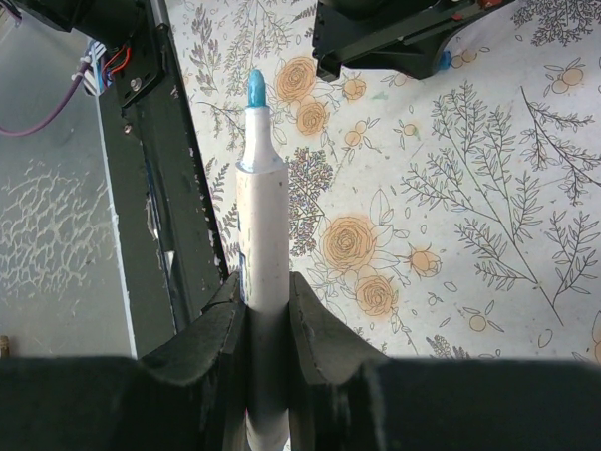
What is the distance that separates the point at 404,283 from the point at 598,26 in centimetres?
18.2

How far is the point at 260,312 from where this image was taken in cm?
10.6

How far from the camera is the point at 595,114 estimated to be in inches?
9.61

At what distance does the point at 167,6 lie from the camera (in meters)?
0.47

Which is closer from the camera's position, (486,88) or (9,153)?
(486,88)

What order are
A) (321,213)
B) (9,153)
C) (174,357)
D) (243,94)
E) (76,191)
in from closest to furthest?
(174,357) → (321,213) → (243,94) → (76,191) → (9,153)

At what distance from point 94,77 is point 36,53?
0.20 metres

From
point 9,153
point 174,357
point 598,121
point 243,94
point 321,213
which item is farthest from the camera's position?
point 9,153

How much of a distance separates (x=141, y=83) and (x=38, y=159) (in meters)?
0.23

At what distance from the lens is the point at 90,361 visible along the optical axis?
3.3 centimetres

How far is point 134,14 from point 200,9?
3.50 inches

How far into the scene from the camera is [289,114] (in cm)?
35.5

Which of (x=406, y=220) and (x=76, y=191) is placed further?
(x=76, y=191)

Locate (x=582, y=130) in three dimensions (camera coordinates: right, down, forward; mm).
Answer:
(154, -52, 246)

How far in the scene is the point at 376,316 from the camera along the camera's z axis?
0.29 m

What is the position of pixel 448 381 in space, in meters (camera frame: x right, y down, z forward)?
(0.011, 0.012, 0.034)

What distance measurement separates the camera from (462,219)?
27.0cm

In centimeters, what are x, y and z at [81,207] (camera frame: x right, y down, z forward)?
(-25.9, -2.2, 49.1)

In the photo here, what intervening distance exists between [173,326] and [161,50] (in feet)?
0.96

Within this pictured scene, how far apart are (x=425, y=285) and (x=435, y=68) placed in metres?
0.14

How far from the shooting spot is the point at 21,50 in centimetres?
66.8

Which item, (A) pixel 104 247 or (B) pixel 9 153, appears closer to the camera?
(A) pixel 104 247

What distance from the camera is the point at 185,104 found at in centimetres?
42.9
